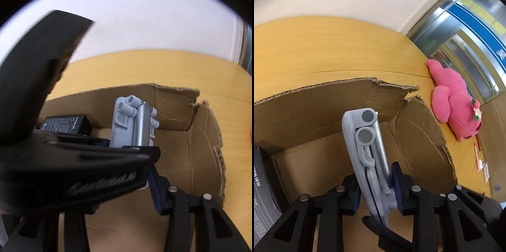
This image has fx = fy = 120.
Operator: what is distance of the open cardboard box seen at (319, 100) to the camera
[centimeters]
Robot: 9.7
Operator: what's the real distance the yellow wooden table seen at (299, 49) to the grey folding stand seen at (367, 147)
[centimeters]
Robot: 27.9
Operator: Checking: how far is the open cardboard box seen at (319, 100) from the pink plush toy seen at (455, 104)? [centimeters]
Robot: 33.1
Operator: If I drew a straight line from the spot at (387, 38) to the spot at (326, 64), how long would it be? [centimeters]
Robot: 35.3
Operator: Verify: the grey folding stand seen at (367, 147) has smaller depth from the camera than the yellow wooden table seen at (299, 49).
Robot: yes
Operator: The spot at (387, 38) and the pink plush toy seen at (455, 104): which is further from the camera?
Robot: spot at (387, 38)
Operator: Which one is more in the foreground, the spot at (441, 88) or the spot at (326, 64)?
Robot: spot at (326, 64)
Operator: Please tell me whether the spot at (355, 147) or the spot at (378, 61) is farther from the camera.
Robot: spot at (378, 61)
